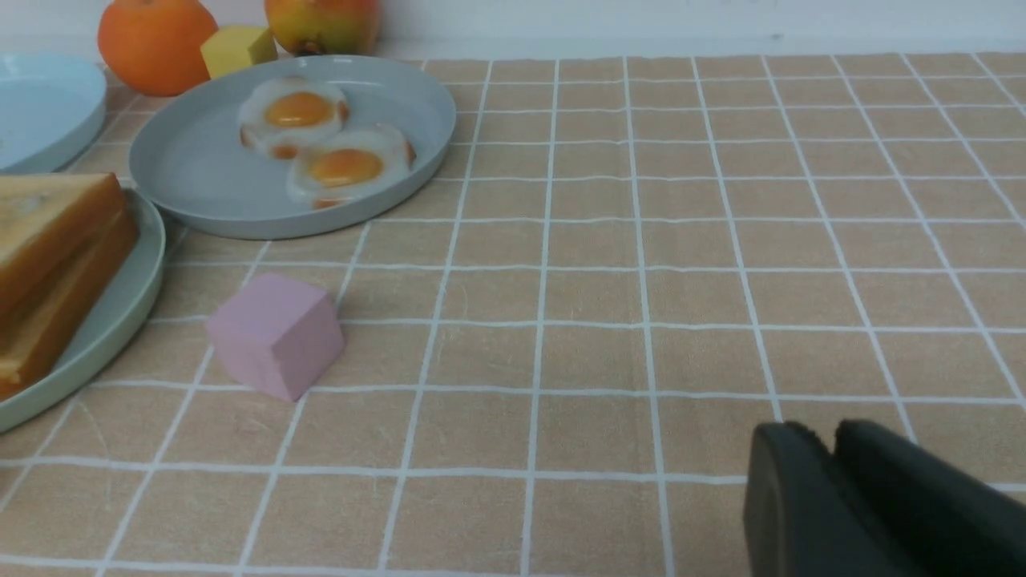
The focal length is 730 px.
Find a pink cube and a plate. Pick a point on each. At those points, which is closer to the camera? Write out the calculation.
Pink cube: pixel (272, 329), depth ≈ 28.2 cm
Plate: pixel (204, 179), depth ≈ 41.9 cm
Depths: 28.2 < 41.9
Closer to the camera: pink cube
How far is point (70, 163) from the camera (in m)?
0.45
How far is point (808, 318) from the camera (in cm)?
32.1
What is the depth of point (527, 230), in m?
0.38
